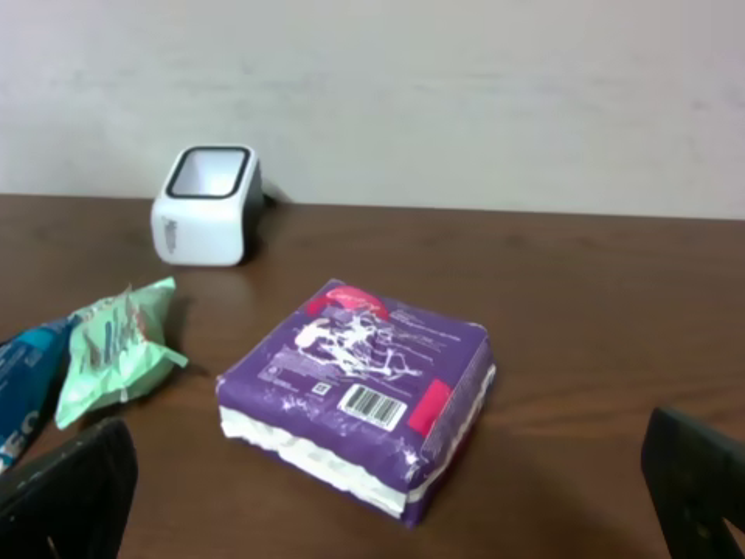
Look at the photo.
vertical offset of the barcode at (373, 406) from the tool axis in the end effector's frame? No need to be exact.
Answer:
9 cm down
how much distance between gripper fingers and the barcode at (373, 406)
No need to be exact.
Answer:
16 cm
